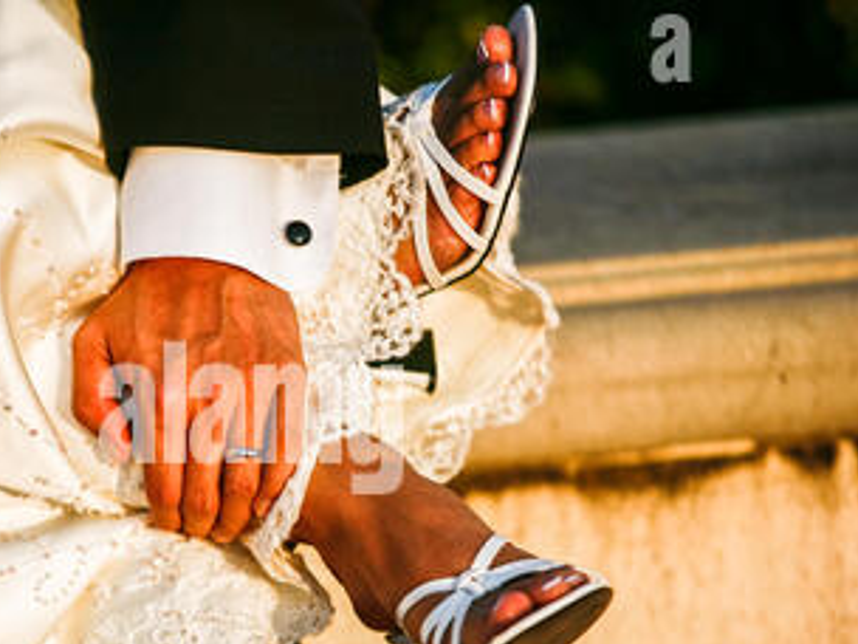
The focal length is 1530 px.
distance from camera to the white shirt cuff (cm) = 80
